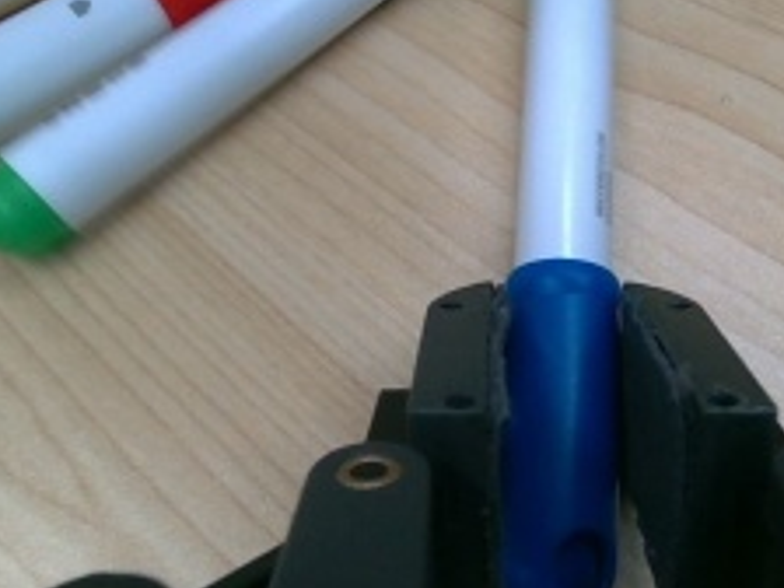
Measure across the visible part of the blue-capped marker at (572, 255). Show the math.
Physical size: about 1.1 cm
Opposite edges: (516, 254), (607, 256)
Size in pixels = sqrt((607 - 516)^2 + (256 - 254)^2) = 91 px
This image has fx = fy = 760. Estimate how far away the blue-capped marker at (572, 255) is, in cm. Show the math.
Depth = focal length * physical size / size in pixels = 760 * 1.1 / 91 = 9.2 cm
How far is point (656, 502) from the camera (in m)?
0.078
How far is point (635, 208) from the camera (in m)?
0.127
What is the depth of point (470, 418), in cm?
6.9
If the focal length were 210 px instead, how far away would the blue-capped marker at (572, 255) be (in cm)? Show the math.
Depth = focal length * physical size / size in pixels = 210 * 1.1 / 91 = 2.5 cm
